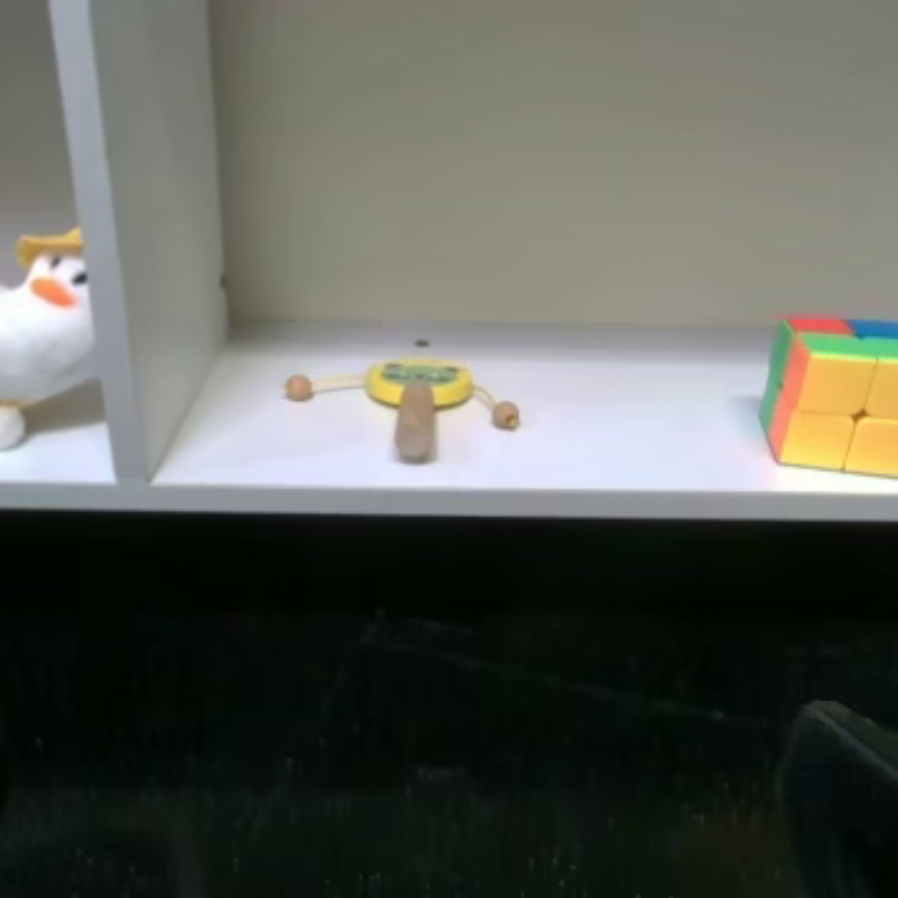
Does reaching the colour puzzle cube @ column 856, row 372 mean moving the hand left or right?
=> right
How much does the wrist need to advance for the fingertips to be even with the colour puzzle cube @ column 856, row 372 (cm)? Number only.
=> 21.7
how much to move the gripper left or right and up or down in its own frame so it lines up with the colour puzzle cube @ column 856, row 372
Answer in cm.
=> 17.1 to the right, 4.4 down
